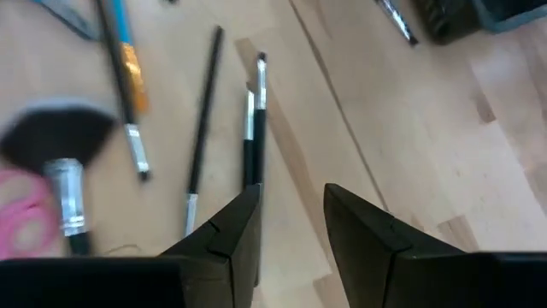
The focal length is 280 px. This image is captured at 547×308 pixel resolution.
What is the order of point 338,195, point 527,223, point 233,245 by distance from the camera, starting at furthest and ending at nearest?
point 527,223
point 338,195
point 233,245

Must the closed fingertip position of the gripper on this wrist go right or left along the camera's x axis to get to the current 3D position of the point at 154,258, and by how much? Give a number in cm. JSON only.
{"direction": "left", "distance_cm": 2.6}

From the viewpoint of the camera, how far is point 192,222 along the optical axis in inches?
6.68

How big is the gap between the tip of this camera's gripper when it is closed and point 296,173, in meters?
0.062

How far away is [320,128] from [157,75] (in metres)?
0.107

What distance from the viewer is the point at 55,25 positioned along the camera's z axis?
0.177 metres

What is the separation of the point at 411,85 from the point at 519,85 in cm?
6.7

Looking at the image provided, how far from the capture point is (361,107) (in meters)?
0.172

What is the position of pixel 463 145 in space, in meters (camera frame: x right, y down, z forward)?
(0.118, -0.005, 0.170)

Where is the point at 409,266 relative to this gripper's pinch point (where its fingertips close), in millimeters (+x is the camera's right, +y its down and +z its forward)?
(16, 3, -56)

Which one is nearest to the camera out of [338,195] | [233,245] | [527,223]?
[233,245]

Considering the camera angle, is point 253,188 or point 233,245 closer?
point 233,245

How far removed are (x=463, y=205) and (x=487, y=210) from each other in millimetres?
15

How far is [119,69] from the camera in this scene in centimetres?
17.2

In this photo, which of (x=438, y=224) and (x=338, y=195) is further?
(x=438, y=224)

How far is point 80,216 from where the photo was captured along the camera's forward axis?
168 mm

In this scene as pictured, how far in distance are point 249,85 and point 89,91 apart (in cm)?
10.2

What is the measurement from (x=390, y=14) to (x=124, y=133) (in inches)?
7.21

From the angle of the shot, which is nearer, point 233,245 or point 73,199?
point 233,245

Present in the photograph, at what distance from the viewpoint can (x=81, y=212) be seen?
6.65 inches

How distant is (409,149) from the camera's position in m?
0.170

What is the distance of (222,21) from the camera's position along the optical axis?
177 millimetres

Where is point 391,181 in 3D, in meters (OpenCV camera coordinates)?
(0.073, 0.017, 0.169)

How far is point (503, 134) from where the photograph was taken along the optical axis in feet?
0.557

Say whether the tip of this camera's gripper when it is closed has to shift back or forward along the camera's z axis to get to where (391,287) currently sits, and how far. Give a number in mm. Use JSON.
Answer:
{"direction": "back", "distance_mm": 49}

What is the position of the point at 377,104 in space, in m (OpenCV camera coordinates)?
(0.065, -0.031, 0.172)

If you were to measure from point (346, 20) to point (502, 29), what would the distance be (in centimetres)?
8.1
